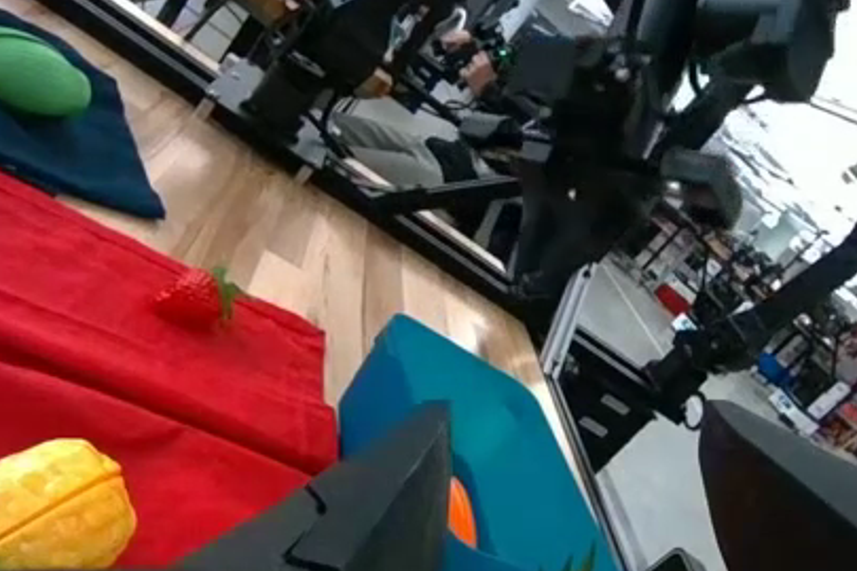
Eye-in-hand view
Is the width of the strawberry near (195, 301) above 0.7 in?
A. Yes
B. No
A
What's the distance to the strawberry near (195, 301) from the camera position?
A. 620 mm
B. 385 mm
B
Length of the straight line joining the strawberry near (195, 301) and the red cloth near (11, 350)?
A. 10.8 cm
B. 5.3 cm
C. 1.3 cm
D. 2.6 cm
A
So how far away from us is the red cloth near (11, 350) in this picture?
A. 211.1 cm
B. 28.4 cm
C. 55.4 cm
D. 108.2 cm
B
